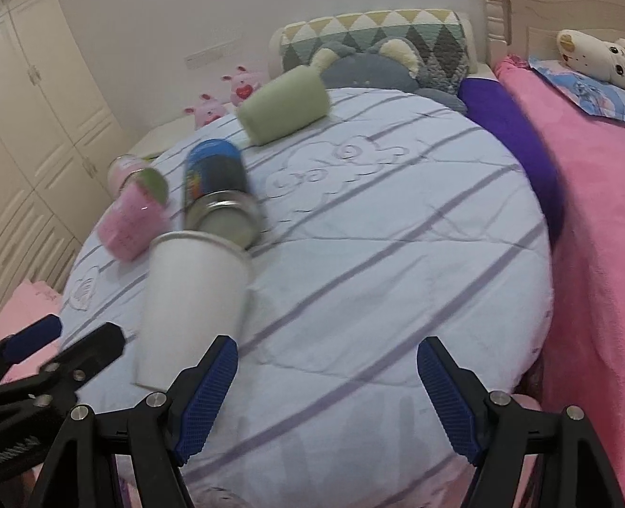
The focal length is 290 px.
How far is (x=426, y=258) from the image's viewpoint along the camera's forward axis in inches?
7.01

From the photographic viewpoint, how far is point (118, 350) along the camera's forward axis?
0.115 meters

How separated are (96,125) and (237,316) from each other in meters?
2.107

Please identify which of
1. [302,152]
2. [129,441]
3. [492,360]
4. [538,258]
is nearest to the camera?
[129,441]

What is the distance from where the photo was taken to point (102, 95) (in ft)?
4.625

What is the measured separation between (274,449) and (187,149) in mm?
438

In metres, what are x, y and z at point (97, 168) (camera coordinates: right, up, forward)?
(-1.437, 0.577, 1.500)

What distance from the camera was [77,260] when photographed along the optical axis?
1.055ft

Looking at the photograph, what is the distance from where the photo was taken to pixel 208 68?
1187 millimetres

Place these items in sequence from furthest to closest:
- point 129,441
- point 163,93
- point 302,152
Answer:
point 163,93, point 302,152, point 129,441

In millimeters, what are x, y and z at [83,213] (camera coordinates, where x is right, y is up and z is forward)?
(-1475, 275, 1442)

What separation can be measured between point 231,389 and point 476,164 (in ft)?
0.863

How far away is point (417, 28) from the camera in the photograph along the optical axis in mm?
705

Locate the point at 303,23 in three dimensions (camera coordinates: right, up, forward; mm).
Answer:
(-49, 885, 867)

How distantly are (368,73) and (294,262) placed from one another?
0.777 metres

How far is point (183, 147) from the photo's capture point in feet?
1.411

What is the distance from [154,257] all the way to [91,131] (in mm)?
2029

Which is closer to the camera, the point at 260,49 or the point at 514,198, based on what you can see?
the point at 514,198

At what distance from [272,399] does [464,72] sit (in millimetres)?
1010

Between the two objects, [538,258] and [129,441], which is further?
[538,258]

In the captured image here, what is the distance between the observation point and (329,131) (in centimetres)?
32.1

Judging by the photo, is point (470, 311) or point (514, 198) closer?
point (470, 311)

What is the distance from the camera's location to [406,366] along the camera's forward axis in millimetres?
139
